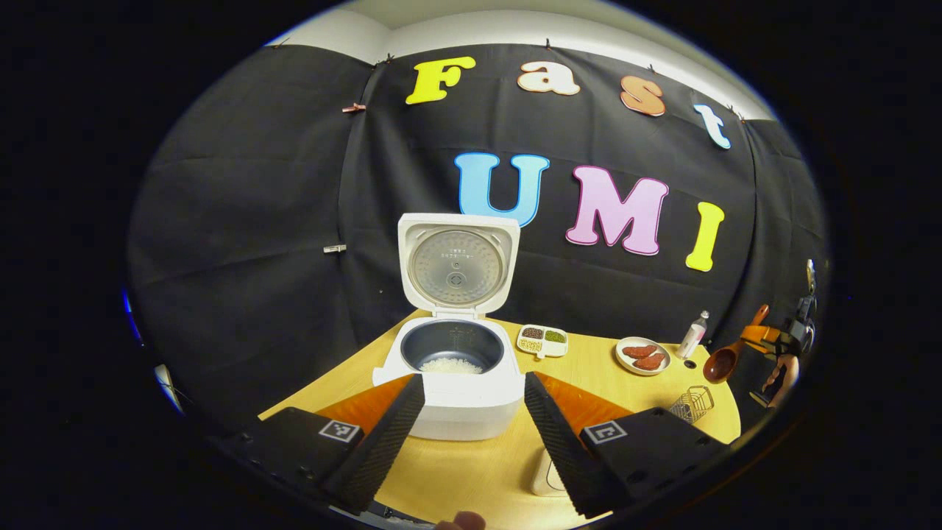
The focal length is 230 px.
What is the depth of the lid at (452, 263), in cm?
48.4
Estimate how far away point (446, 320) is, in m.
0.526
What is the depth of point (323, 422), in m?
0.062
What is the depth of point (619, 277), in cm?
71.8
